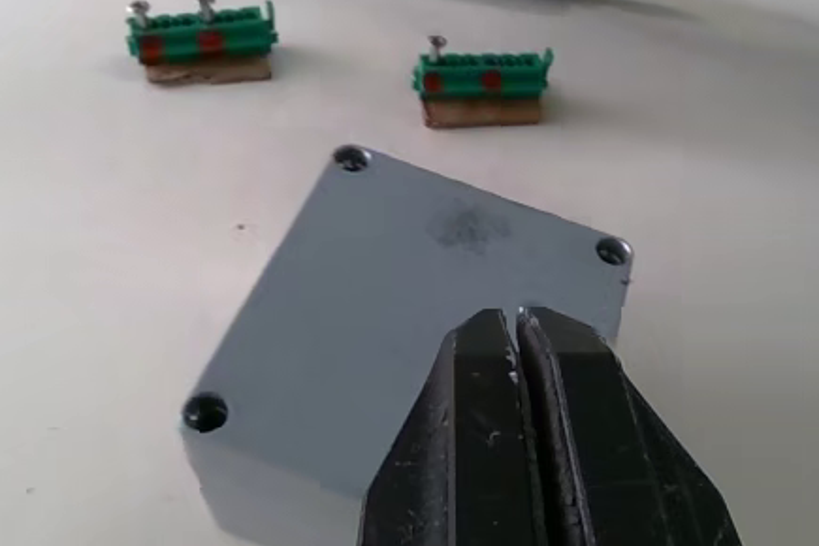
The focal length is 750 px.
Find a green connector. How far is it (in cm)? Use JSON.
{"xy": [447, 78], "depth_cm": 25.5}
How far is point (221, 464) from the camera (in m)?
0.133
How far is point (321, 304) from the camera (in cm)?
14.7
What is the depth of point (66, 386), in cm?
18.8
